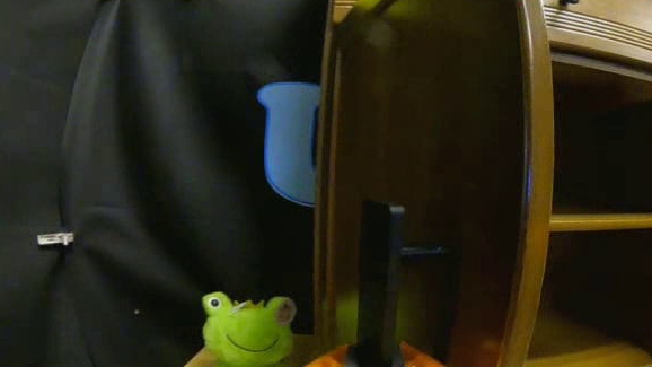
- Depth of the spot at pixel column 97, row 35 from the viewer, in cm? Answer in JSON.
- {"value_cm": 75.2}
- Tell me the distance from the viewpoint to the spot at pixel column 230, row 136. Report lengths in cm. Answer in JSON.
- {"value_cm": 81.7}
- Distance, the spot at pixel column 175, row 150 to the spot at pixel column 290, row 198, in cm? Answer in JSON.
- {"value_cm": 30.3}
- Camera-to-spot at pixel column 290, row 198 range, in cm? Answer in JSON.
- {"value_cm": 82.4}
